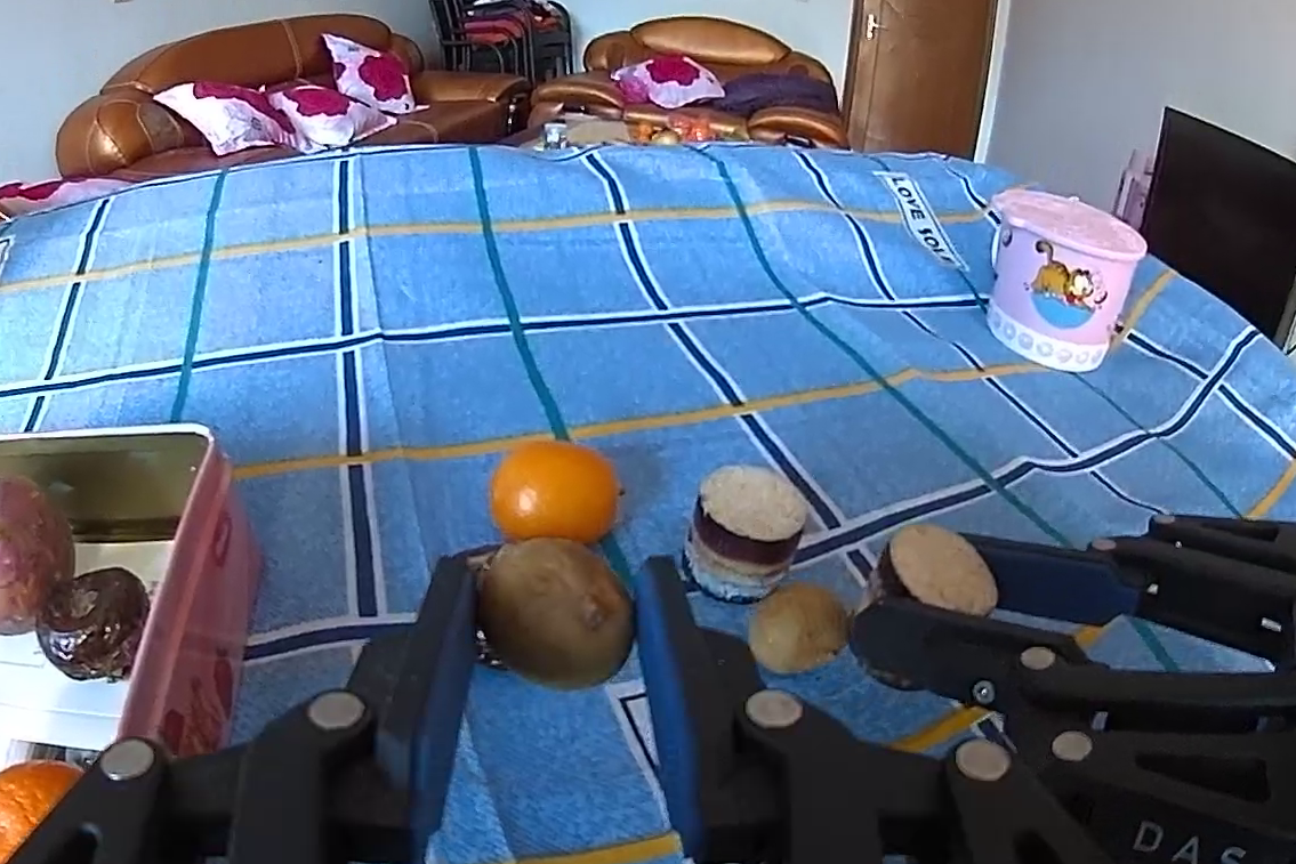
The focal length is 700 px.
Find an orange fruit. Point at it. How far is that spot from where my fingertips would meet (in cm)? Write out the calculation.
Where the fingertips would meet: pixel (553, 584), depth ≈ 13.1 cm
Orange fruit: pixel (552, 489), depth ≈ 20.4 cm
Ahead = object depth − fingertip depth = 20.4 − 13.1 = 7.3 cm
Right of the fingertips ≈ 0.0 cm
Down from the fingertips ≈ -0.9 cm
Straight-line distance = √(ahead² + right² + down²) = √(7.3² + 0.0² + (-0.9)²) = 7.4 cm
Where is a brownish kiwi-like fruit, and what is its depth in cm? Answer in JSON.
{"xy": [558, 622], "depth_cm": 11.0}
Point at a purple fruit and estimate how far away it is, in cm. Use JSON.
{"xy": [0, 535], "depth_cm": 14.5}
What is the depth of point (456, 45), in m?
3.550
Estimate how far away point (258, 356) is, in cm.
29.4
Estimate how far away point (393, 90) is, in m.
2.744
